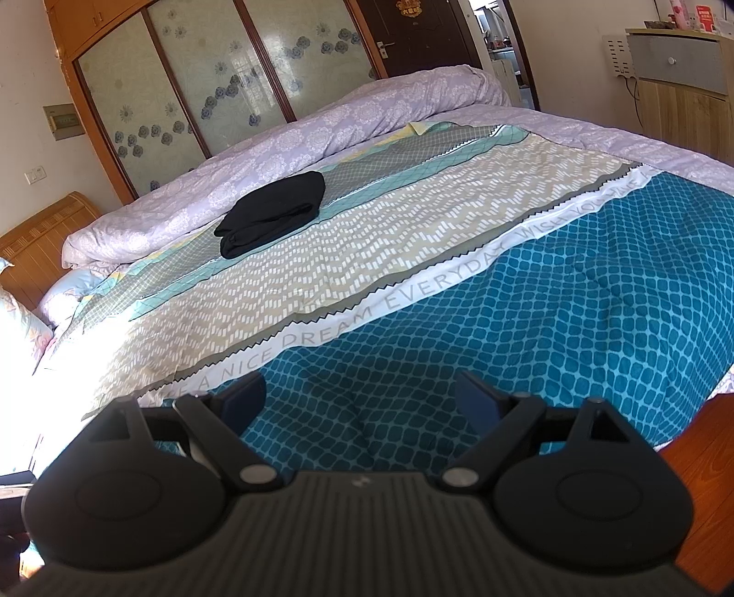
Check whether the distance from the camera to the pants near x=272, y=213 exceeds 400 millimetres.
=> Yep
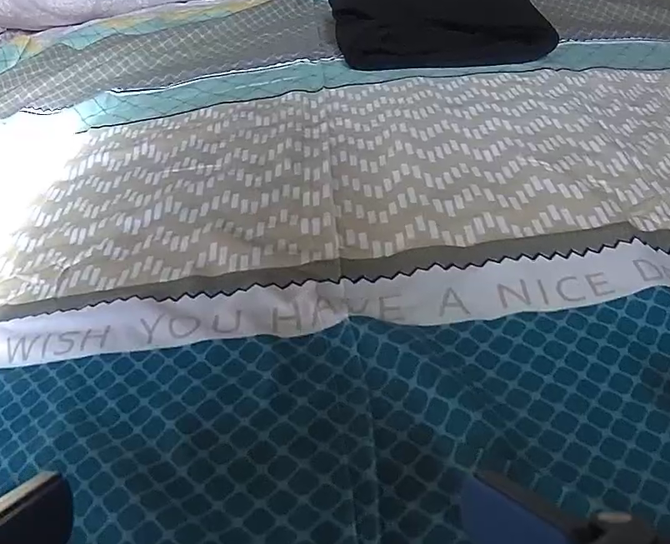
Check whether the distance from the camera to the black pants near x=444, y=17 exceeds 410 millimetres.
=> Yep
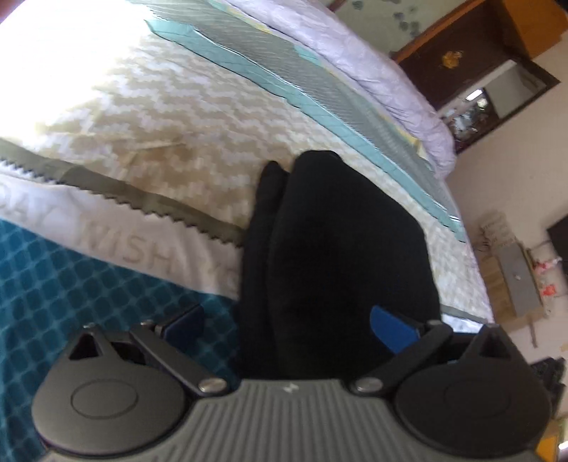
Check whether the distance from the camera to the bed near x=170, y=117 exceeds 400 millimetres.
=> Nope
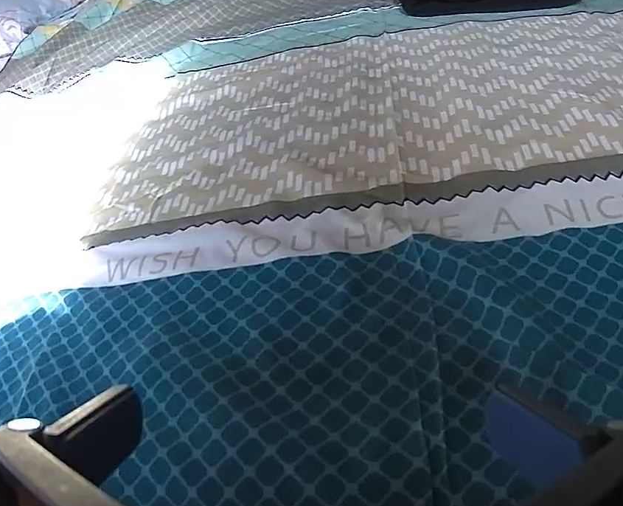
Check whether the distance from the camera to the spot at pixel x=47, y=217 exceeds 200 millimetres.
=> Yep
